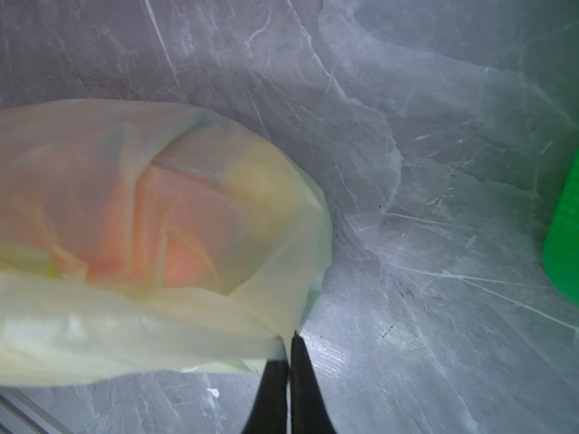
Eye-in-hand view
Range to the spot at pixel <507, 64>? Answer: Approx. 0.184 m.
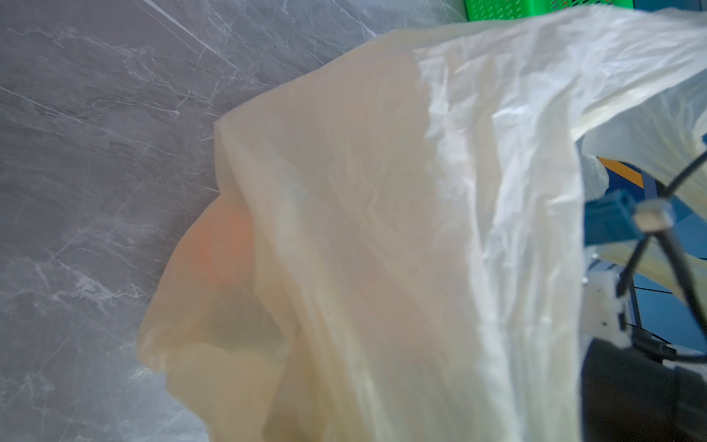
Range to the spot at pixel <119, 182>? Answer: Approx. 0.207 m.
